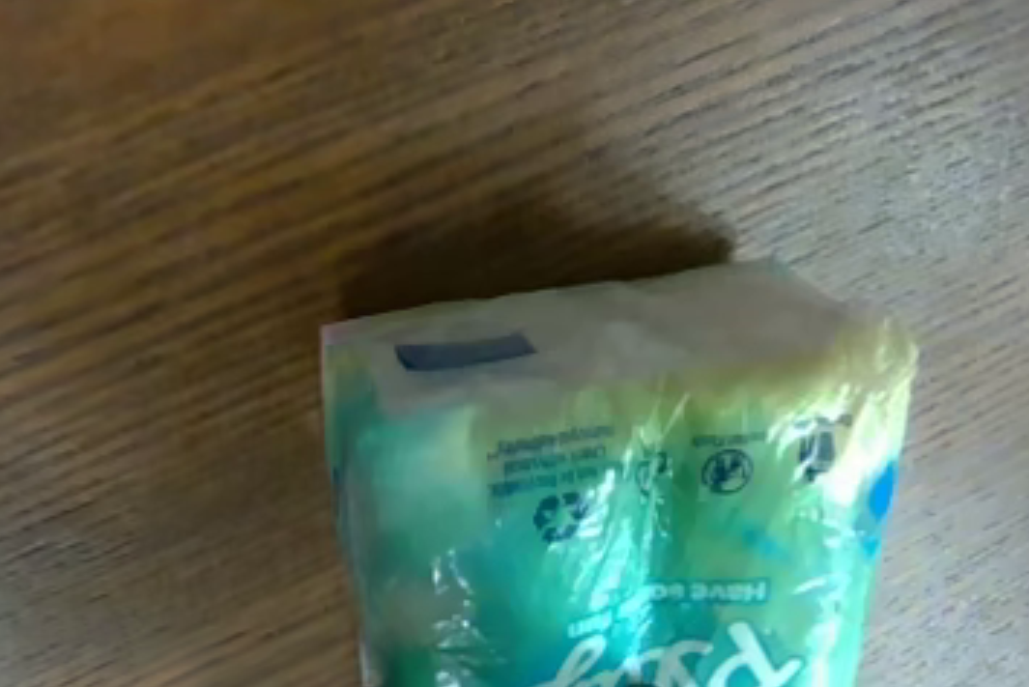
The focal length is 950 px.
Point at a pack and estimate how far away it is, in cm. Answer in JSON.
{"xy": [598, 502], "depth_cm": 7.9}
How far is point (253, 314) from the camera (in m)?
0.09
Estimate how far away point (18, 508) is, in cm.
9.1
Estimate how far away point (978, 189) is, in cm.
11.4
